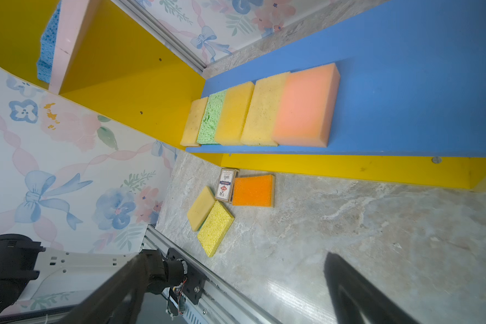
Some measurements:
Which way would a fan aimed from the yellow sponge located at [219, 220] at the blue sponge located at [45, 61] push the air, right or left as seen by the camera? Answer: Left
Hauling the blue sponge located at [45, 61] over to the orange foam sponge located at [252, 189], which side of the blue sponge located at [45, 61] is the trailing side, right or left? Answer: Left
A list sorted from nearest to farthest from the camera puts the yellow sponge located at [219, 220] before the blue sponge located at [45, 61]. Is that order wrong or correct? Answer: Wrong
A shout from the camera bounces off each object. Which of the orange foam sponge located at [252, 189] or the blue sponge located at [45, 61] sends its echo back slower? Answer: The orange foam sponge
